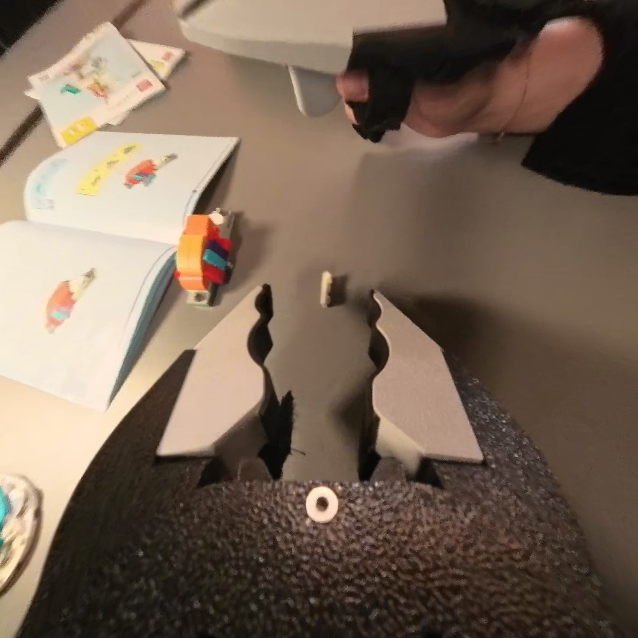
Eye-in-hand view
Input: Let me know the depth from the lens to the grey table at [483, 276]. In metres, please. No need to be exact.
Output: Approx. 0.17 m
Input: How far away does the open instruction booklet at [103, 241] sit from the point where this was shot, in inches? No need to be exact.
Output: Approx. 8 in
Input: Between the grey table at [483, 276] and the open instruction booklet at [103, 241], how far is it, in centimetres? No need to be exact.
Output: Approx. 28 cm
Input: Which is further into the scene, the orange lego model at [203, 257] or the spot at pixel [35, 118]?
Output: The spot at pixel [35, 118]
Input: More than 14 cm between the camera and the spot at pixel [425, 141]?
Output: Yep
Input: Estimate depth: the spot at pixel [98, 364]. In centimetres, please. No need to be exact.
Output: Approx. 18 cm
